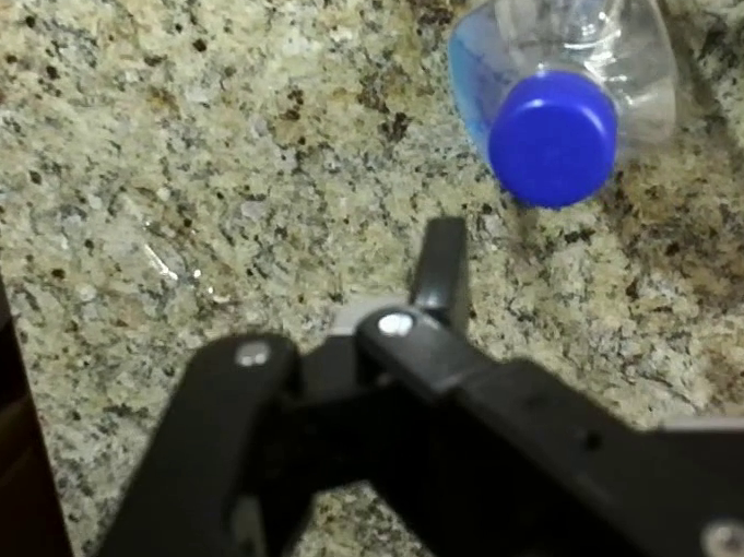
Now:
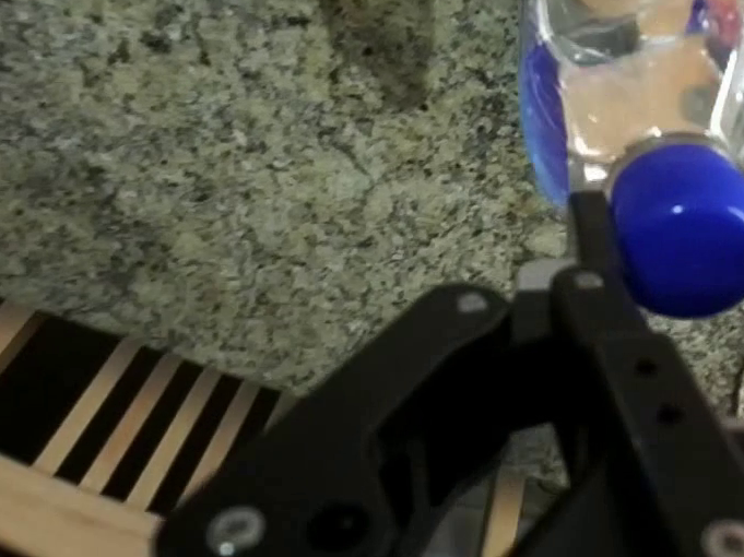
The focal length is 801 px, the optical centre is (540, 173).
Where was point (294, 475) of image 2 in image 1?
on the gripper
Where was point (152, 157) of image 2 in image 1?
hidden
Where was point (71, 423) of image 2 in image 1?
out of view
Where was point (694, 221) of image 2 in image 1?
moved
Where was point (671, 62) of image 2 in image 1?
out of view
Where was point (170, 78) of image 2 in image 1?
hidden
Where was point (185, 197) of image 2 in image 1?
hidden
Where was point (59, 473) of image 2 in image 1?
out of view
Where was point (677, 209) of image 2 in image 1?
moved
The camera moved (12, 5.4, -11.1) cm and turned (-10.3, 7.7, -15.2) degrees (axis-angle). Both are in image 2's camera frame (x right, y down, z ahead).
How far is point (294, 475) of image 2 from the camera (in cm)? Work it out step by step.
Same point in image 1: it moves with the camera, so can't triangulate
Depth ≈ 8.7 cm
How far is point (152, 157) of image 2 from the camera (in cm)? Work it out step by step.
Same point in image 1: hidden, so can't triangulate
Depth ≈ 58.1 cm
